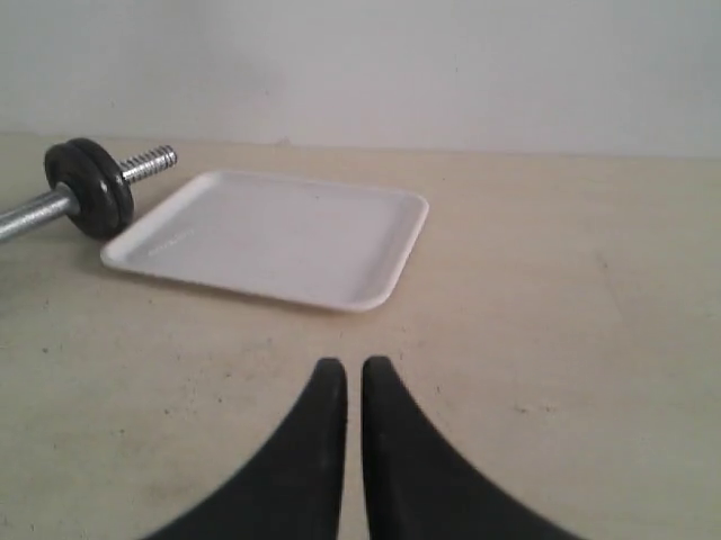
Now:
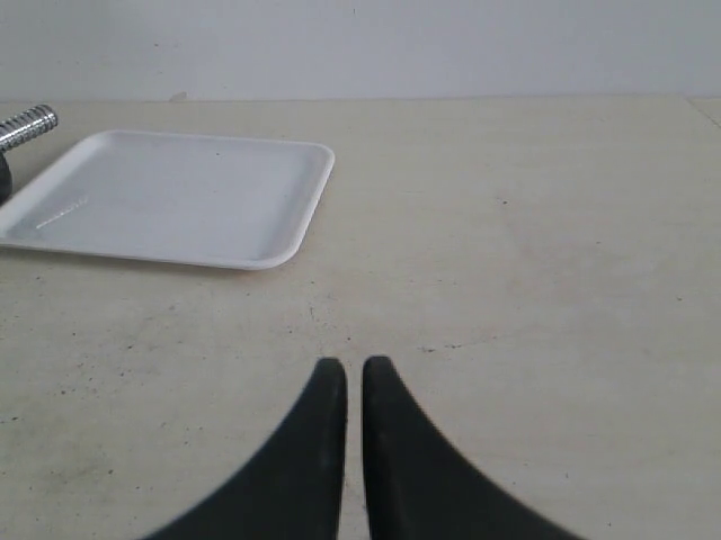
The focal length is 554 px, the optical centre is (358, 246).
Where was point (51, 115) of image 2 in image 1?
[171, 154]
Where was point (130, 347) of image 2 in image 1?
[228, 374]
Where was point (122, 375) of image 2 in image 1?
[220, 401]
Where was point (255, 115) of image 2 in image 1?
[351, 163]
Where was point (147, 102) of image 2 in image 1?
[253, 146]
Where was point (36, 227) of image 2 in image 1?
[149, 254]
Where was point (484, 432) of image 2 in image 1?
[580, 504]
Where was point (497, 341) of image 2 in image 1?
[594, 409]
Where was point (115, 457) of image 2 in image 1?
[211, 480]
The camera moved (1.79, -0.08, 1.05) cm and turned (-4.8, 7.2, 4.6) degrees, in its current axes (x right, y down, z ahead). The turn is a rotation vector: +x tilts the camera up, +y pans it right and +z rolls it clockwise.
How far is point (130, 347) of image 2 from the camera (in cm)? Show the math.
Match in image 1: (228, 374)
Lens distortion: small
With the camera's turn undone = (228, 374) rotated by (4.8, -7.2, -4.6) degrees = (164, 343)
Shift in x = 164 - 130 = 34 px
Pixels from centre = 164 - 358 = -194 px
Depth = (focal length × move right - pixels from centre × move ahead) / shift = (554 × 1.79 - (-194) × 1.05) / 34 = (991.66 - (-203.7)) / 34 = 1195.36 / 34 = 35.2 cm
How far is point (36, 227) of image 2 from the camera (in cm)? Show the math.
Match in image 1: (149, 254)
Lens distortion: small
With the camera's turn undone = (149, 254) rotated by (4.8, -7.2, -4.6) degrees = (64, 227)
Shift in x = 64 - 36 = 28 px
Pixels from centre = 64 - 358 = -294 px
Depth = (focal length × move right - pixels from centre × move ahead) / shift = (554 × 1.79 - (-294) × 1.05) / 28 = (991.66 - (-308.7)) / 28 = 1300.36 / 28 = 46.4 cm
